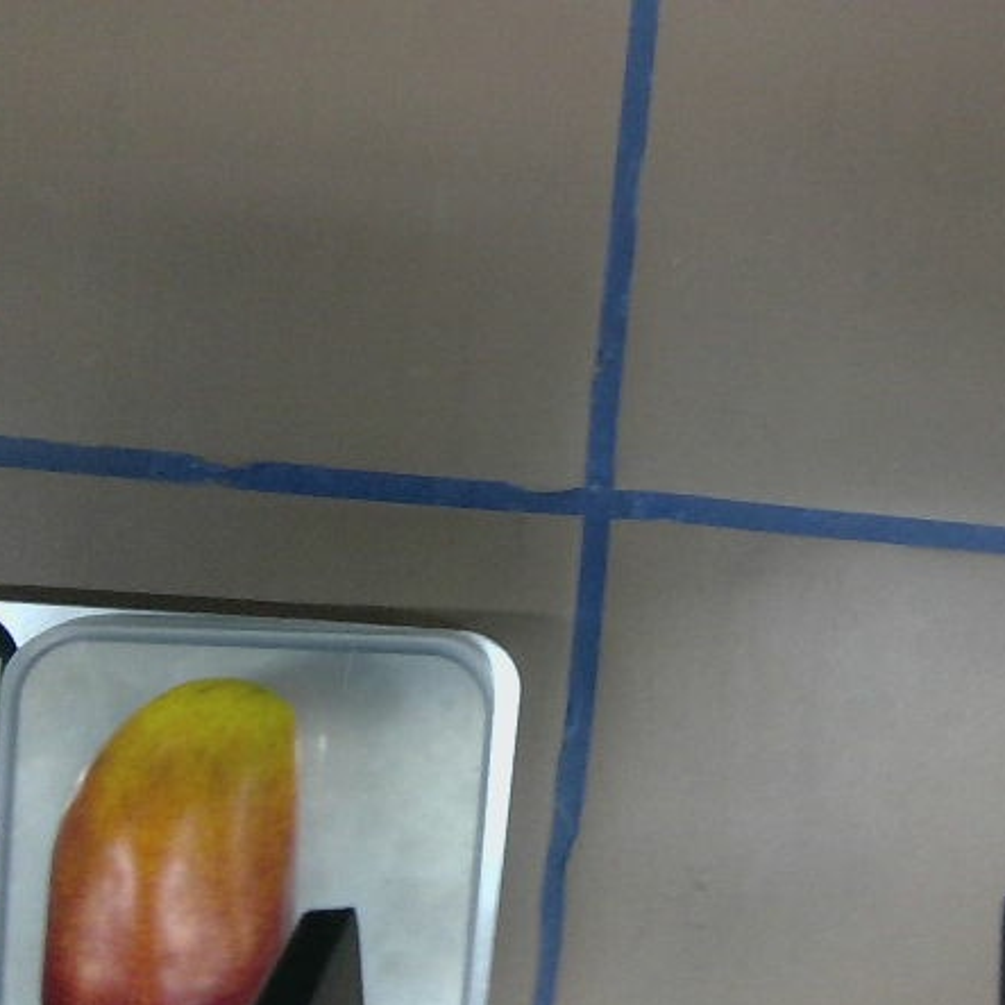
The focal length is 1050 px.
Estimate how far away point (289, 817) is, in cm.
31.1
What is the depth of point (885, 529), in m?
0.39
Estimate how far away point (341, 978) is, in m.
0.14
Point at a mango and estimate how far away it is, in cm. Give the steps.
Location: (169, 917)
Edge pixels: (50, 877), (288, 892)
Apparent size = √((288 − 50)² + (892 − 877)²) = 238 px
Actual size ≈ 6.5 cm
Depth = focal length × actual size ÷ apparent size = 1050 × 6.5 ÷ 238 = 28.7 cm
